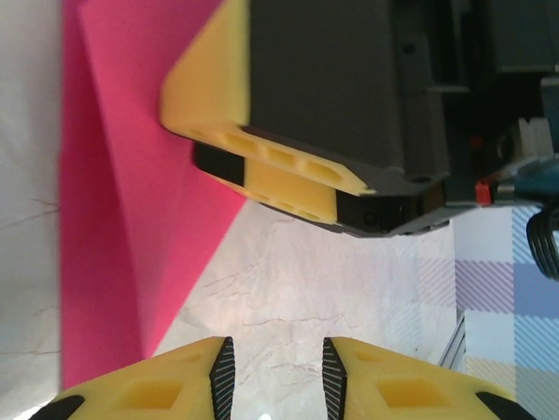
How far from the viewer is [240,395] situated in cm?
16.6

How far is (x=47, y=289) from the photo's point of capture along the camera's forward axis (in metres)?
0.101

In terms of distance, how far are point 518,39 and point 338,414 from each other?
0.297 feet

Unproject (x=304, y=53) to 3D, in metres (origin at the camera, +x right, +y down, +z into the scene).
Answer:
(0.006, -0.036, 0.086)

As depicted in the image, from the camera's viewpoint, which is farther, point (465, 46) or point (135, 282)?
point (135, 282)

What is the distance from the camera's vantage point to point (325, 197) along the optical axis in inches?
5.76

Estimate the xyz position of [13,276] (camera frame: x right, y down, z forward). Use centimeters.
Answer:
(-6.9, 1.7, 9.4)

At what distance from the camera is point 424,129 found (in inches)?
3.42

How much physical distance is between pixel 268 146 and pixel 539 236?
0.099 metres

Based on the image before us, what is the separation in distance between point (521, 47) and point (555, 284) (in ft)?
2.031

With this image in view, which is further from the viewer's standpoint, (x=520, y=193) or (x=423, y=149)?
(x=520, y=193)

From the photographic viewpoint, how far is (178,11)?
12.8cm

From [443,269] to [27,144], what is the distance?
0.521 m

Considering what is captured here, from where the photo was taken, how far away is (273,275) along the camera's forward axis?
0.188 metres

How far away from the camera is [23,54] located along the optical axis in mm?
98

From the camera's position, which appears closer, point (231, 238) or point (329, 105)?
point (329, 105)

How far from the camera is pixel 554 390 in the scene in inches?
22.78
